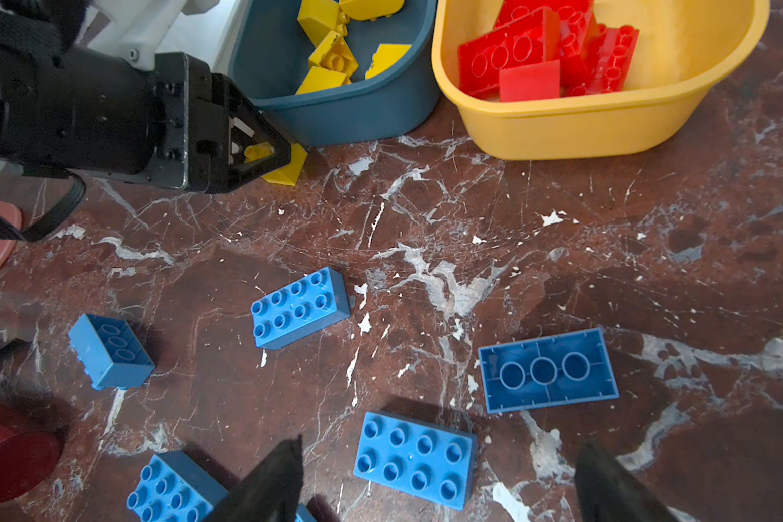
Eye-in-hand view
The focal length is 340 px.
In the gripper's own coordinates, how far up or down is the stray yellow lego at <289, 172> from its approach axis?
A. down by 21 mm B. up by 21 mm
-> B
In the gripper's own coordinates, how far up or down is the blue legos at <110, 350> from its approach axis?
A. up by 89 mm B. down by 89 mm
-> B
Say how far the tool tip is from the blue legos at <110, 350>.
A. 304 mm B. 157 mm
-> A
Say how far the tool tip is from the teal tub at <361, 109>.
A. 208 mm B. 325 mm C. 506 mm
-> A
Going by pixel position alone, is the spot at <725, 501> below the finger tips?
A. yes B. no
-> A
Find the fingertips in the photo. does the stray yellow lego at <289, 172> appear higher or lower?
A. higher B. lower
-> A
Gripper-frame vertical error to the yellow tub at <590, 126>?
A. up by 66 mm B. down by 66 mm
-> A
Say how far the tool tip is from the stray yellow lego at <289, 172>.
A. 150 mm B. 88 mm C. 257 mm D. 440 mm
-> C
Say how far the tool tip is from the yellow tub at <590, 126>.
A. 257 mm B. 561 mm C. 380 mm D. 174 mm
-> D
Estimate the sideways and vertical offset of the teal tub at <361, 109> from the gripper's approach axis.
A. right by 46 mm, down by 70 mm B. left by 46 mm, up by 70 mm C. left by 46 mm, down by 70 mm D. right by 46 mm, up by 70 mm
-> B
